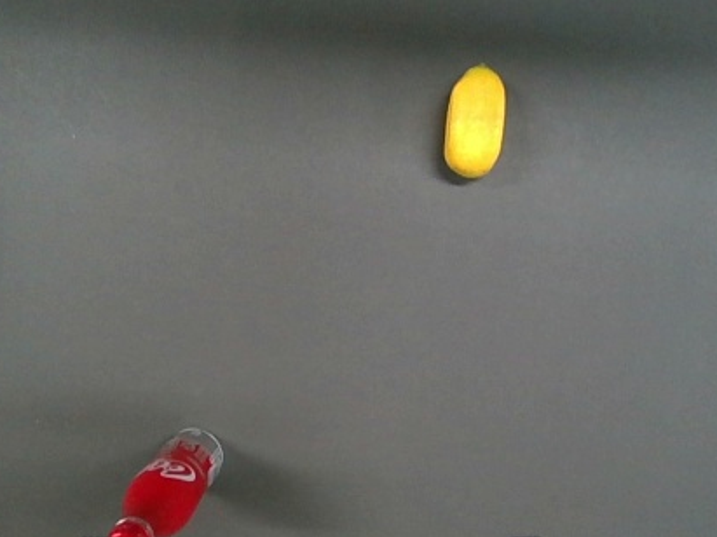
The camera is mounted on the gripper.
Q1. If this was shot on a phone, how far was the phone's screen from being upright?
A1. 87°

